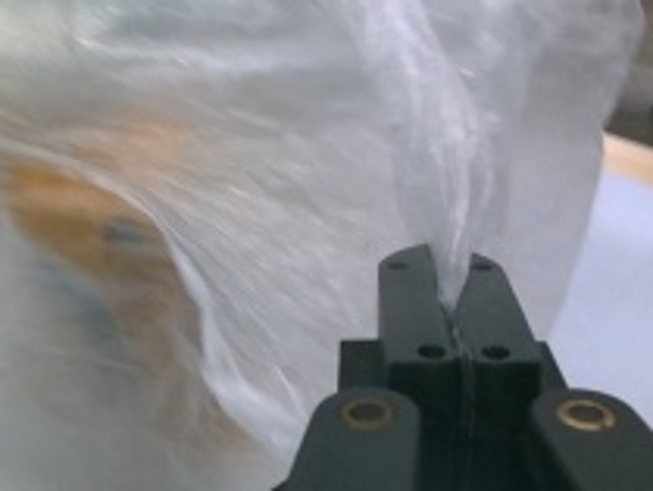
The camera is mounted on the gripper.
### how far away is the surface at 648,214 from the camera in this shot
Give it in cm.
Close to 35.9 centimeters.

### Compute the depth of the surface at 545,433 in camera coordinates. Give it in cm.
6.6 centimeters or so.

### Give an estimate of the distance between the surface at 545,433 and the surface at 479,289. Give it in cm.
roughly 3.6 centimeters

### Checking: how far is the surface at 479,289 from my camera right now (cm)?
Roughly 9.9 centimeters.

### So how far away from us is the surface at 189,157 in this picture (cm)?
Estimated at 18.6 centimeters.

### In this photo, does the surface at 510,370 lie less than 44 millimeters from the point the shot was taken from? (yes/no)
no

